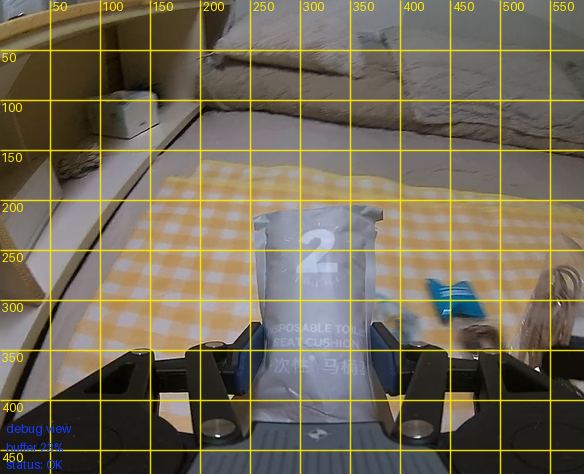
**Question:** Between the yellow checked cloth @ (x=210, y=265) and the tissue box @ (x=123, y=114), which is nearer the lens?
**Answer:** yellow checked cloth

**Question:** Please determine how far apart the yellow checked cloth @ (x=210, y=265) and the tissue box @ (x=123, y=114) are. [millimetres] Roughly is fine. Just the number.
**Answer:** 415

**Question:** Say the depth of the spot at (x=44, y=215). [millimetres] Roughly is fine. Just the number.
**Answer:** 397

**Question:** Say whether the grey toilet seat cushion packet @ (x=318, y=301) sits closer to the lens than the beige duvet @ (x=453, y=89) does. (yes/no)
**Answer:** yes

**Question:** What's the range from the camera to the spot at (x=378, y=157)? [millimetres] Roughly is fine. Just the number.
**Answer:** 655

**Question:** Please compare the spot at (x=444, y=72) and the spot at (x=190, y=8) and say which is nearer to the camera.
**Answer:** spot at (x=190, y=8)

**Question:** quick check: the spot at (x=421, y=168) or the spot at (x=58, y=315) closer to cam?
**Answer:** spot at (x=58, y=315)

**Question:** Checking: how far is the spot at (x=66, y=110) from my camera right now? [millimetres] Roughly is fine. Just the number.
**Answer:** 571

